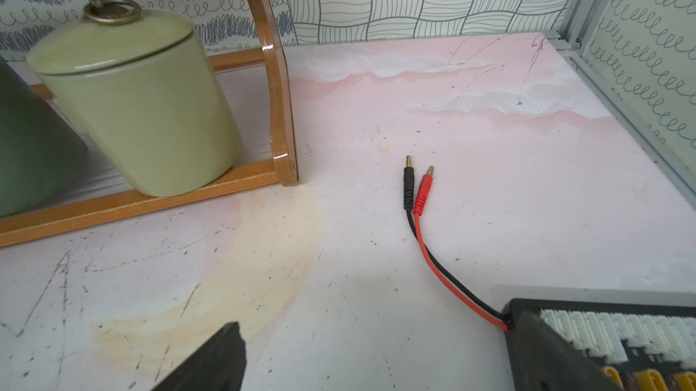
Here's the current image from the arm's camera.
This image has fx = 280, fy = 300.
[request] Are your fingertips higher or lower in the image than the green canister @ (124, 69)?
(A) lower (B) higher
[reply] A
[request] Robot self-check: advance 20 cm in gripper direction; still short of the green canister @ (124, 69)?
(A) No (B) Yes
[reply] A
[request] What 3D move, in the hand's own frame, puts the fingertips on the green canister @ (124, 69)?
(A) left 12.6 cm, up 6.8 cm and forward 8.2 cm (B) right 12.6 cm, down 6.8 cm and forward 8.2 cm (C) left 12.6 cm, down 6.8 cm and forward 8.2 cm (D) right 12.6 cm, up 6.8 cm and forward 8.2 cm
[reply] A
